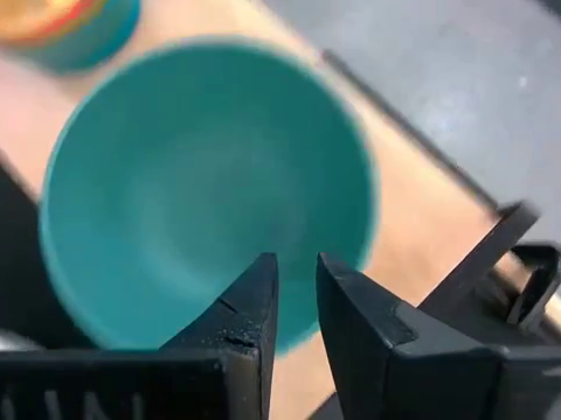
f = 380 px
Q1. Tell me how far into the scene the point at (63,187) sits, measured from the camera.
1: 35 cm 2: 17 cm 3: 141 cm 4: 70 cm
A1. 2: 17 cm

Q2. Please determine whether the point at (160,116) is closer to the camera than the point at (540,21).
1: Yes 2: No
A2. 1: Yes

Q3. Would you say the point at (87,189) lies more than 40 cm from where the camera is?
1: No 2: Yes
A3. 1: No

